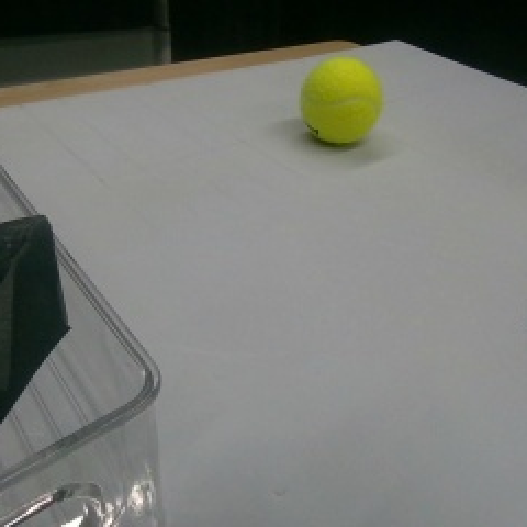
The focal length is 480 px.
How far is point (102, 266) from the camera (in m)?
0.251
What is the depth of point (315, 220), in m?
0.306
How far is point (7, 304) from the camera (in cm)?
7.0
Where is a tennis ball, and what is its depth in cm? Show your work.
Position in the image: (343, 91)
Opposite edges: (341, 58), (341, 143)
Size in pixels = 143 - 58 = 85 px
Physical size: about 6.4 cm
Depth = focal length * physical size / size in pixels = 480 * 6.4 / 85 = 36.1 cm
